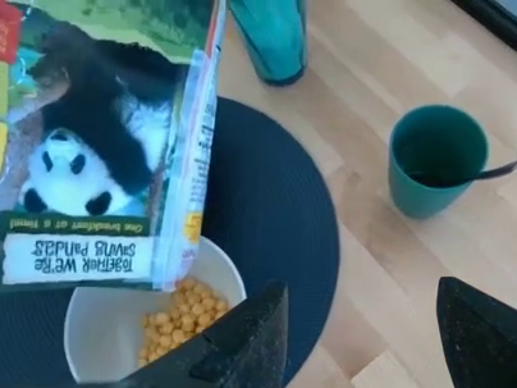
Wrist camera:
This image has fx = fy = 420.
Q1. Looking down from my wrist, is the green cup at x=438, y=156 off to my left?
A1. no

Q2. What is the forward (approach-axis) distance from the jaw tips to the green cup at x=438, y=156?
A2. 30.1 centimetres along the approach axis.

